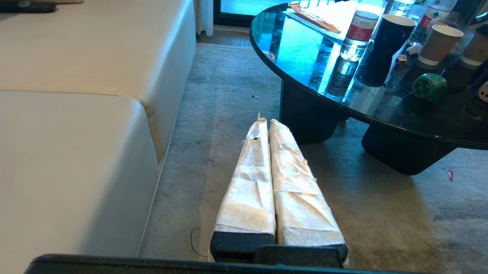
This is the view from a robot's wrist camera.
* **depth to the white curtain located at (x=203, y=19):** 170cm
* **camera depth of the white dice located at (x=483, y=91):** 61cm
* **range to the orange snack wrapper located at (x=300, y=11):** 97cm
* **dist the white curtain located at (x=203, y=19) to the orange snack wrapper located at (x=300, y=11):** 95cm
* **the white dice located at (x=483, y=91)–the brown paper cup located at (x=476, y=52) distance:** 24cm
